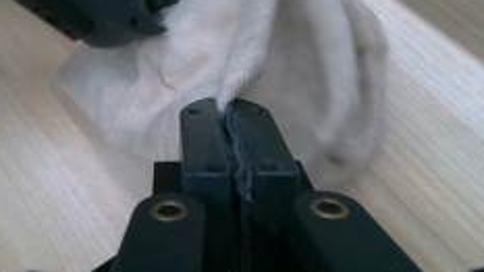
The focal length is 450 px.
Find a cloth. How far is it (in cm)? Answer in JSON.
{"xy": [316, 65], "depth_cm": 10.4}
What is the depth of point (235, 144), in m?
0.080
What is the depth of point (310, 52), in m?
0.104
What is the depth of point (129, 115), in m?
0.117
